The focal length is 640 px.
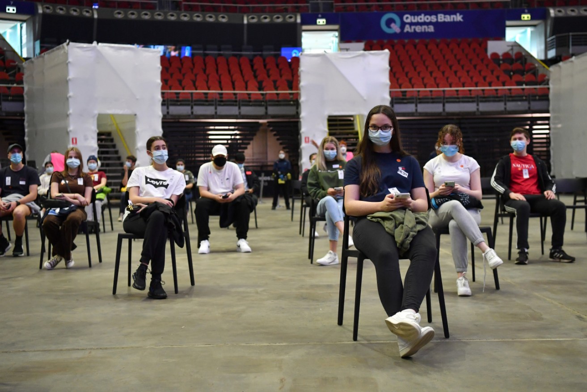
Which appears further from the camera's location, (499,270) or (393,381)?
(499,270)

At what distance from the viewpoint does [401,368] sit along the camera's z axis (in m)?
2.77

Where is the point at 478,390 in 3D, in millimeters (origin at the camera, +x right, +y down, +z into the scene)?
(712, 749, 2475)

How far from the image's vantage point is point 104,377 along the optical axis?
2.68m

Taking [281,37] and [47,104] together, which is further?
[281,37]

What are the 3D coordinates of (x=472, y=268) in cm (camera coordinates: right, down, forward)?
(139, 56, 499)

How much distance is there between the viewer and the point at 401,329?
2.83m

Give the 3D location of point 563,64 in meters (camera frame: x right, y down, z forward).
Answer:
(5.50, -2.68, 13.09)

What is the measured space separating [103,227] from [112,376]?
23.5ft

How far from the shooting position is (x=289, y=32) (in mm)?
21438

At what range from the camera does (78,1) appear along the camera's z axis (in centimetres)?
2059

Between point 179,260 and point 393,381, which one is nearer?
point 393,381

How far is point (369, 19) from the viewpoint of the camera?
21.2 meters

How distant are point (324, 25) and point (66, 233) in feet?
56.2

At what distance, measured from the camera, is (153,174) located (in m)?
4.92

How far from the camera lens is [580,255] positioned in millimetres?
6281

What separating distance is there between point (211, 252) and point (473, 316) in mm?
3665

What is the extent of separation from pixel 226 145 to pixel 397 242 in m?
14.9

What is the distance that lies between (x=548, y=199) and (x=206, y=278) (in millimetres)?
3193

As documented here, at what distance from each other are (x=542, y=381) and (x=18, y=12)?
66.9 feet

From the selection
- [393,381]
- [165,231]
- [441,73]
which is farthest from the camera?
[441,73]

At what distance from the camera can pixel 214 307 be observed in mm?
4105

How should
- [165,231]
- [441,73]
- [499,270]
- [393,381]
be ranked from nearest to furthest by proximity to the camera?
[393,381]
[165,231]
[499,270]
[441,73]
